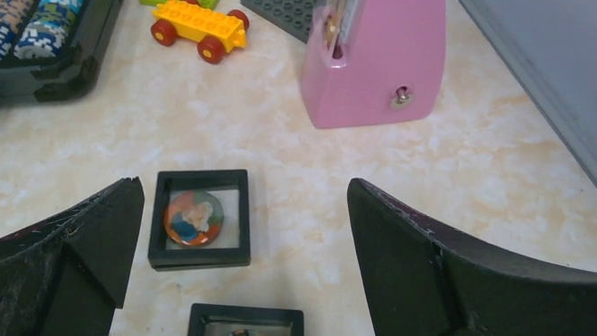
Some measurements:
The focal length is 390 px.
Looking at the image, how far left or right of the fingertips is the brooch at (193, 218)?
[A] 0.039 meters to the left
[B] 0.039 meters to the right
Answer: A
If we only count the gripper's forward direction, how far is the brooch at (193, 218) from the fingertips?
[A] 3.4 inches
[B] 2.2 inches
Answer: B
